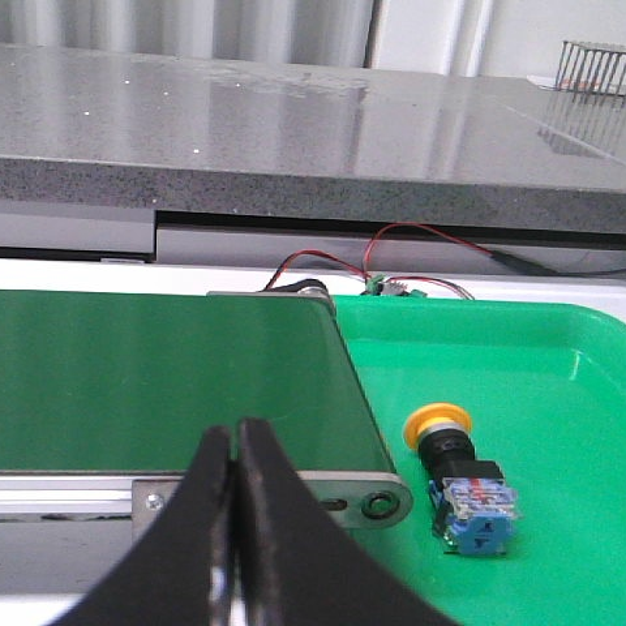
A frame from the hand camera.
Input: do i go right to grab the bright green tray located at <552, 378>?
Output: yes
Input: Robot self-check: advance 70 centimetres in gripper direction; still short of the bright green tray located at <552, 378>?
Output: no
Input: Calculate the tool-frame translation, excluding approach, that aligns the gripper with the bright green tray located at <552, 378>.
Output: 22.2 centimetres to the right and 14.3 centimetres down
